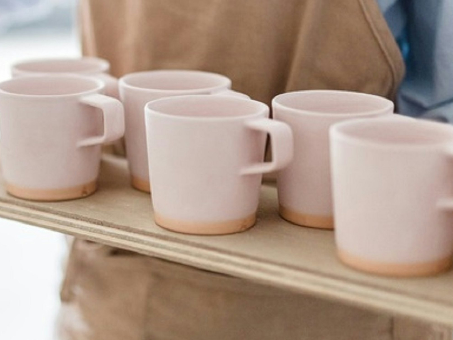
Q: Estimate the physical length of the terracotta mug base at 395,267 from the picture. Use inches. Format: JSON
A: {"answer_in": 2.7}
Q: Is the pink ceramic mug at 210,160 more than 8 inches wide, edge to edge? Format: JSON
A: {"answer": false}
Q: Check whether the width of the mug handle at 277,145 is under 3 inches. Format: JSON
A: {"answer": true}
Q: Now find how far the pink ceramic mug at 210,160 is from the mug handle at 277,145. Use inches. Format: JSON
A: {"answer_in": 1.8}
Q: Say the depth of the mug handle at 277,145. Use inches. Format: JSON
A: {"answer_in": 36.0}
